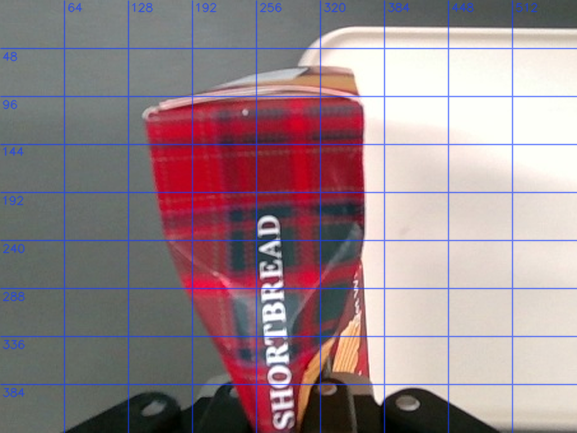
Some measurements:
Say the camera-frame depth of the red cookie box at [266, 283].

0.099 m.

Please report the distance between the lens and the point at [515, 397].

0.340 m.

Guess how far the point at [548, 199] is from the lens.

0.309 m.

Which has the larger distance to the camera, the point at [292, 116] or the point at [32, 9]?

The point at [32, 9].

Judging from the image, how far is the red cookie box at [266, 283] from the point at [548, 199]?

0.273 m.

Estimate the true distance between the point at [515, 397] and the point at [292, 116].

0.326 m.

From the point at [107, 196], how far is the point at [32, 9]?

0.126 m.

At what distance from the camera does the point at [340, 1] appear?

0.296 m.

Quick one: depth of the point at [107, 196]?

0.337 m.

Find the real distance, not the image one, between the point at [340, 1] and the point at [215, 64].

0.087 m.

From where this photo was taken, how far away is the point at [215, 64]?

0.311 m.

